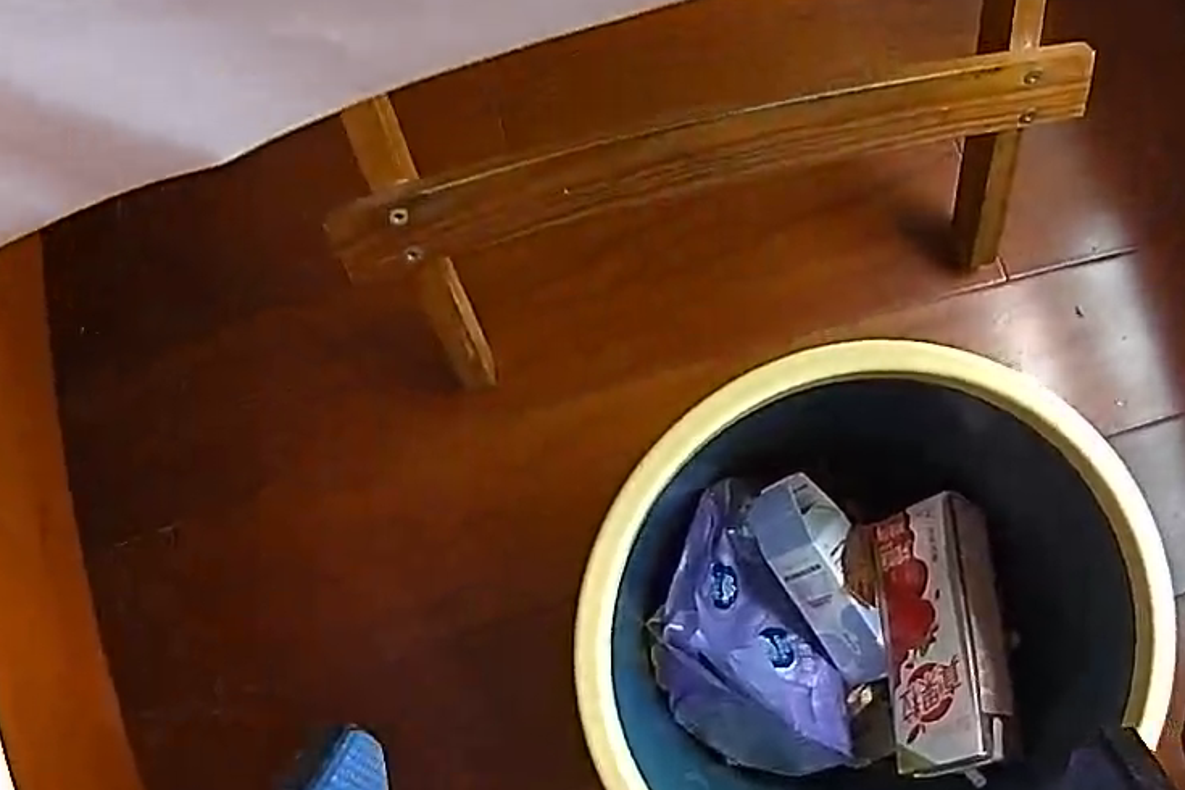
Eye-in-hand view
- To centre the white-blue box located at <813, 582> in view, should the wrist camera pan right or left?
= right
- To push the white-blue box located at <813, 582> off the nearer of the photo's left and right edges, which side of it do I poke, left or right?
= left
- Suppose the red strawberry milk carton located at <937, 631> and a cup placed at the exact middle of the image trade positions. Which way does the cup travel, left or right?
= right
